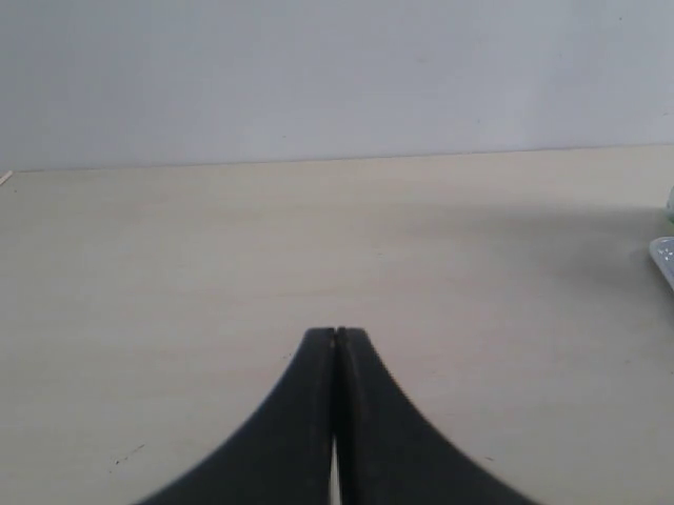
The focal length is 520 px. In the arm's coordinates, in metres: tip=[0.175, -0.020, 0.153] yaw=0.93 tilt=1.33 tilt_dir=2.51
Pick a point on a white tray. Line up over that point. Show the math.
White tray: pixel (663, 258)
Spot straight below the gripper: below the picture
Gap right in the picture ≈ 0.279 m
Gap up in the picture ≈ 0.282 m
Picture right, in the arm's axes = (cos(yaw), sin(yaw)) = (cos(0.93), sin(0.93)) = (0.598, 0.802)
Picture up, in the arm's axes = (-sin(yaw), cos(yaw)) = (-0.802, 0.598)
Move = gap right × picture right + gap up × picture up = 0.279 × (0.598, 0.802) + 0.282 × (-0.802, 0.598) = (-0.059, 0.392) m
Target = tip + move = (0.175, -0.020) + (-0.059, 0.392) = (0.116, 0.372) m
Distance to move = √((-0.059)² + 0.392²) = 0.396 m
Lined up already (within 0.02 m)? 0.396 ≥ 0.02, so no
